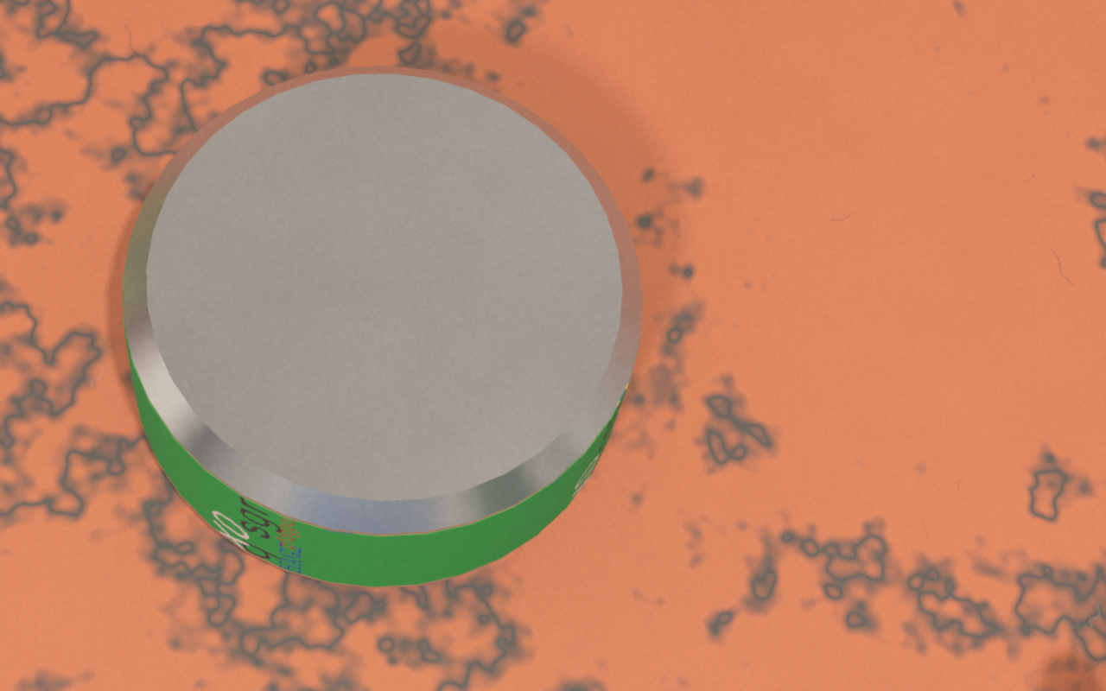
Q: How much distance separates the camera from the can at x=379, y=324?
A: The can at x=379, y=324 sits about 35.5 cm away.
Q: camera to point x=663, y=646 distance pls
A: 37.4 cm or so.
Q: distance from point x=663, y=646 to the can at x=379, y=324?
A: About 7.4 cm.
